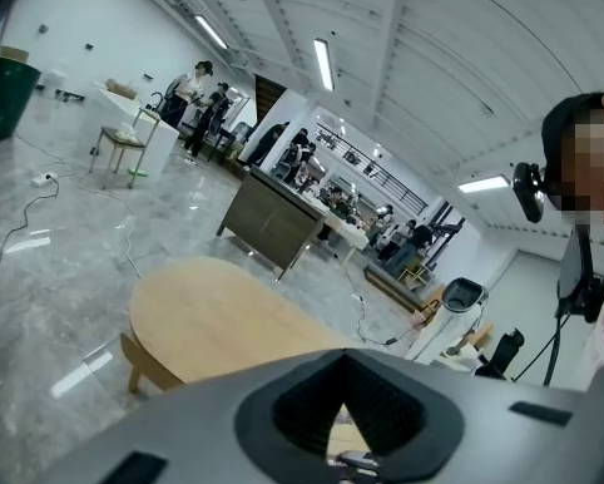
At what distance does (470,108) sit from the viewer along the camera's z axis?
1409mm

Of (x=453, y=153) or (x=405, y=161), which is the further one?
(x=405, y=161)

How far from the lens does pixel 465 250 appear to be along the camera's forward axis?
11.675 feet

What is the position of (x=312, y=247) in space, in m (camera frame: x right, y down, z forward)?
(0.180, 0.096, 3.265)

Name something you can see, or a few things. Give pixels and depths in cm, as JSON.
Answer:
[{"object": "table", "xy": [214, 315], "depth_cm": 50.4}]

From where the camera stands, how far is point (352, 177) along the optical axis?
178.12 inches

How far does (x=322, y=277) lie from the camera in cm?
238.9

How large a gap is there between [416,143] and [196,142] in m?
4.618

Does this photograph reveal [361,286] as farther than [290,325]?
Yes

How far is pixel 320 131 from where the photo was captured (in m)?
4.574

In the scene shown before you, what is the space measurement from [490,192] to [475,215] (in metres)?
1.022

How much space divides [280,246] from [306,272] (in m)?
0.733

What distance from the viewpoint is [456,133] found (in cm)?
195.2

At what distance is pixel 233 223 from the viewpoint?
171.9 centimetres

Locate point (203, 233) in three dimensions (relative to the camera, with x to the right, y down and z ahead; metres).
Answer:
(-0.914, -0.083, 1.721)

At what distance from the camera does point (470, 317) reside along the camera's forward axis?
44.62 inches

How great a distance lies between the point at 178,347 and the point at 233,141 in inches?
190.44

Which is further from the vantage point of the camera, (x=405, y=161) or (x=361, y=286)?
(x=405, y=161)
